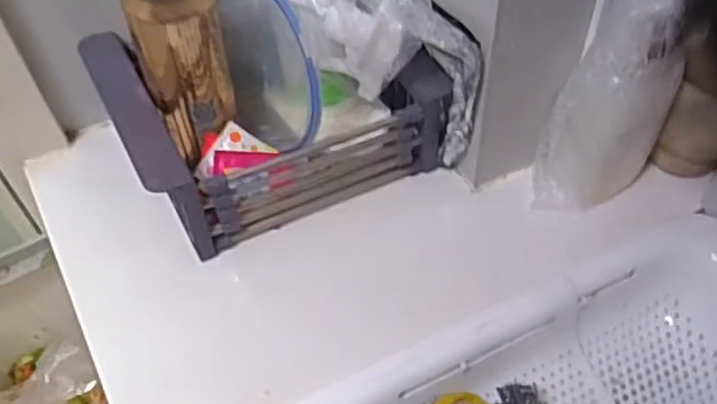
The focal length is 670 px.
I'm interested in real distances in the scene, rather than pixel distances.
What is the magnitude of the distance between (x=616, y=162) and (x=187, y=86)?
0.357 metres

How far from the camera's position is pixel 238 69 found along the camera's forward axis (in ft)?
2.062

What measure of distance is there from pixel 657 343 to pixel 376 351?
24.7 cm

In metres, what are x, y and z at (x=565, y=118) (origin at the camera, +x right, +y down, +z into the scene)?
(0.170, -0.069, 0.541)

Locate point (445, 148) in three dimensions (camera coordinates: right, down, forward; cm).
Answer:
(7.9, -4.7, 60.1)

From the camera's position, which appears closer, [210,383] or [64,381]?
[210,383]

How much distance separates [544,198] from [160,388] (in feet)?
1.157

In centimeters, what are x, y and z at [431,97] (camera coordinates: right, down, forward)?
(6.2, -8.6, 56.4)

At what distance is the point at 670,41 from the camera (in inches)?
18.75

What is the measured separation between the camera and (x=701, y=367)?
0.527 m

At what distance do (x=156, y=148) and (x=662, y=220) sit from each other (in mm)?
413

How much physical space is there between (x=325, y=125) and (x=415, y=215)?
11.8 cm

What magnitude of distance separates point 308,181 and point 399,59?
12.9 centimetres

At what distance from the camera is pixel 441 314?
541 mm

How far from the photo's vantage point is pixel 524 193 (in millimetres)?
604

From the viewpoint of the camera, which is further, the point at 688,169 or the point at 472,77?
the point at 688,169

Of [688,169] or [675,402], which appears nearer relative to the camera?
[675,402]

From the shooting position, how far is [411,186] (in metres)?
0.647

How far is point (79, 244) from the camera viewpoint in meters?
0.594

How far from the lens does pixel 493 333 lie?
20.28 inches

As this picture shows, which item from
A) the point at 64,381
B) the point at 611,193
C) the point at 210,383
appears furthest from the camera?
the point at 64,381

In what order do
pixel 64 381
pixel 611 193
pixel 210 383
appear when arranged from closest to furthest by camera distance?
pixel 210 383
pixel 611 193
pixel 64 381

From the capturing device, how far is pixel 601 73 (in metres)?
0.503
